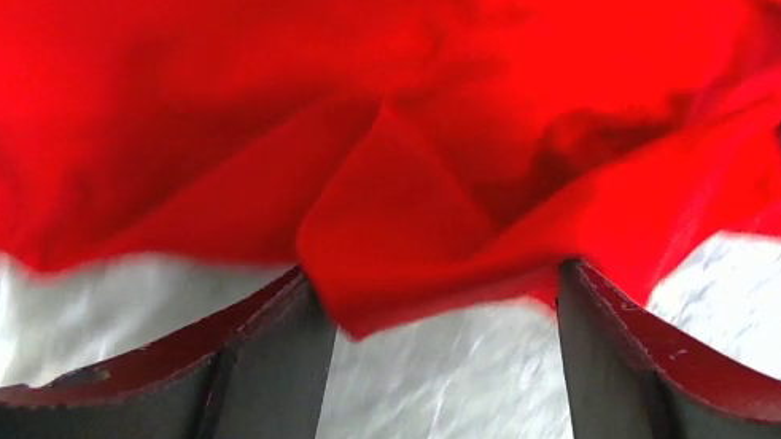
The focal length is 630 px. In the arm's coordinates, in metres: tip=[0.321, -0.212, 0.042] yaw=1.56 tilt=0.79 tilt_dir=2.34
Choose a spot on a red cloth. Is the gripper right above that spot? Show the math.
Red cloth: pixel (436, 53)
Going straight down, the gripper lands at: (436, 259)
Gap right in the picture ≈ 0.012 m
Gap up in the picture ≈ 0.047 m
Picture right, in the arm's axes = (cos(yaw), sin(yaw)) = (cos(1.56), sin(1.56)) = (0.011, 1.000)
Picture up, in the arm's axes = (-sin(yaw), cos(yaw)) = (-1.000, 0.011)
Move = gap right × picture right + gap up × picture up = 0.012 × (0.011, 1.000) + 0.047 × (-1.000, 0.011) = (-0.047, 0.013) m
New position = tip + move = (0.321, -0.212) + (-0.047, 0.013) = (0.274, -0.199) m
Length of the move = √((-0.047)² + 0.013²) = 0.049 m
Lined up (within 0.02 m)? 0.049 ≥ 0.02, so no
